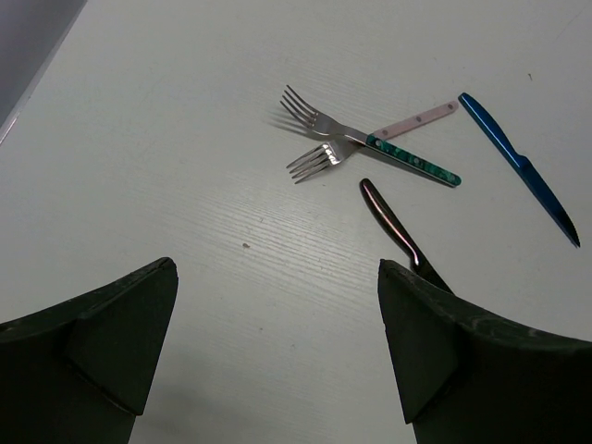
(1) What's the distance from my viewpoint to the worktop at (186, 186), in inches? Roughly is fine.
Solution: Around 14 inches
(2) Camera distance of the dark knife at (393, 222), in inches? Roughly is fine.
Solution: Around 15 inches
(3) Tell me the distance from the viewpoint to the blue knife at (518, 162). Measure in inches. Roughly is fine.
Solution: Around 16 inches
